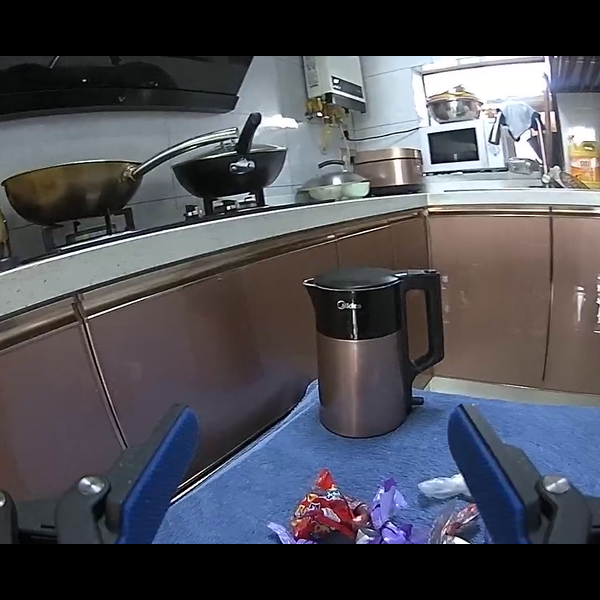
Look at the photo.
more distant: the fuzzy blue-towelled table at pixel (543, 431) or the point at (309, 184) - The point at (309, 184).
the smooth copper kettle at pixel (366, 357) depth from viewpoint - 0.518 m.
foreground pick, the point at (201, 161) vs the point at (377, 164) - The point at (201, 161).
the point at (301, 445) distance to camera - 0.542 m.
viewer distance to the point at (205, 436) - 0.552 m.
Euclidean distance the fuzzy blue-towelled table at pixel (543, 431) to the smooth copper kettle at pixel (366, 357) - 0.299 m.
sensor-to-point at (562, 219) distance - 0.961 m.
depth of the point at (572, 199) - 0.919 m.
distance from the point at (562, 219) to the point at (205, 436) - 1.159 m.
